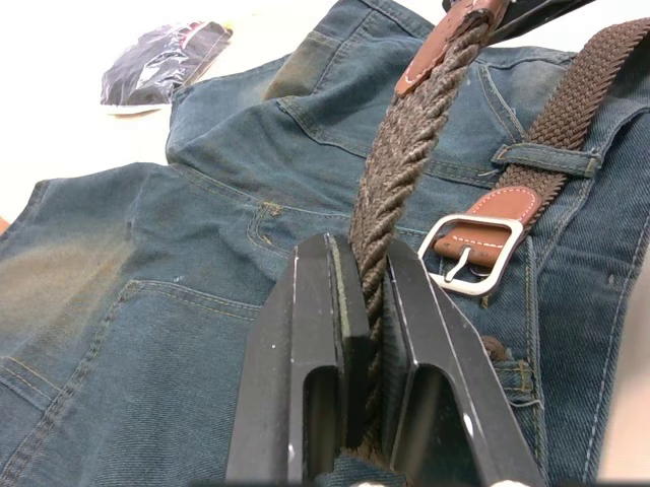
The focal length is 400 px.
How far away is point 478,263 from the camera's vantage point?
0.597 ft

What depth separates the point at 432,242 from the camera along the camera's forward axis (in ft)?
0.666

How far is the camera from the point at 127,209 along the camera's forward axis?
0.330 meters

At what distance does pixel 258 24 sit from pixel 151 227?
1.462 feet

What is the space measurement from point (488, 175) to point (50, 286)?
324 millimetres

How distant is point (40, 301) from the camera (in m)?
0.296

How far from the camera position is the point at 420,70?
8.5 cm

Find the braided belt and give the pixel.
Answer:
(397, 172)

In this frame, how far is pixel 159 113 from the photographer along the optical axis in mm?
483

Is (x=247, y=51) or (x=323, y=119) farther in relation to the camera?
(x=247, y=51)

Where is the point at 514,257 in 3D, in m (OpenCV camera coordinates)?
(0.085, 0.007, 0.179)

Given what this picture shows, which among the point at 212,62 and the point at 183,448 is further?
the point at 212,62

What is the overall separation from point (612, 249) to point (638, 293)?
0.021 meters

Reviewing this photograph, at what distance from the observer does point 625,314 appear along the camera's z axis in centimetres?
15.9

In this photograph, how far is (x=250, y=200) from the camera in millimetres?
284

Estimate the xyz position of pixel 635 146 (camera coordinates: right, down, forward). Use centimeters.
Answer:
(16.0, -4.9, 20.3)

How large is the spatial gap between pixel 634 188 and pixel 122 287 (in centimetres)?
30.2

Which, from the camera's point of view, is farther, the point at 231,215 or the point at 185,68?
the point at 185,68
